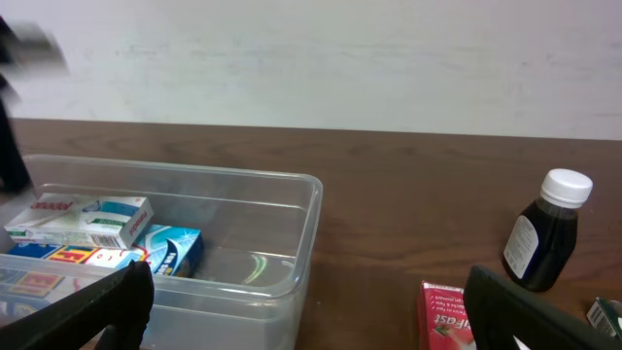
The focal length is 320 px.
1. Should you shift left or right to be lined up with the white cap?
Right
2. Should you shift left or right to be lined up with the red box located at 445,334?
Right
3. Should you shift left or right to be lined up with the container located at 229,309?
Left
4. i need the depth for the white cap
No need to be exact.
244mm
5. How far does the hand need to go straight ahead to be even with the red box? No need to be exact.
83mm
6. What is the projected distance from the fingertips to the container located at 229,309 along the approach direction? No need to be exact.
66mm
7. Along the hand's up/down axis, how far is the red box from the gripper's pointing line? No need to be exact.
124mm down
